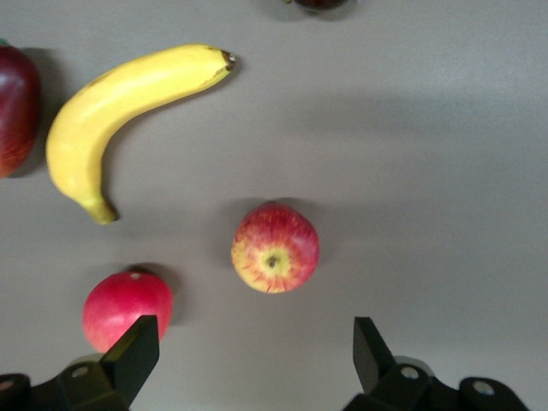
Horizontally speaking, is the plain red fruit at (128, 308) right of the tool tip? No
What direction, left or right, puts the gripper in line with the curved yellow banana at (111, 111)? Left
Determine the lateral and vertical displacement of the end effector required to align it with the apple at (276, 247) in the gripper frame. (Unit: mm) 10 millimetres to the right, 23 millimetres up
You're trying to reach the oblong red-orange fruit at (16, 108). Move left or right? Left
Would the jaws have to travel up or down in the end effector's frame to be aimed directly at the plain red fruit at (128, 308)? Down
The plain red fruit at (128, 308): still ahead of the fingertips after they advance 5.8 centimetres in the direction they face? Yes
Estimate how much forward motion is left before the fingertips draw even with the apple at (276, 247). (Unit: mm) 100 millimetres
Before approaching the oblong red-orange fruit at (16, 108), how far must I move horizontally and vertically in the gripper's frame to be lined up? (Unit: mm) 188 millimetres to the left, 131 millimetres up
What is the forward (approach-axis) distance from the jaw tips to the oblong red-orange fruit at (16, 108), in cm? 10 centimetres
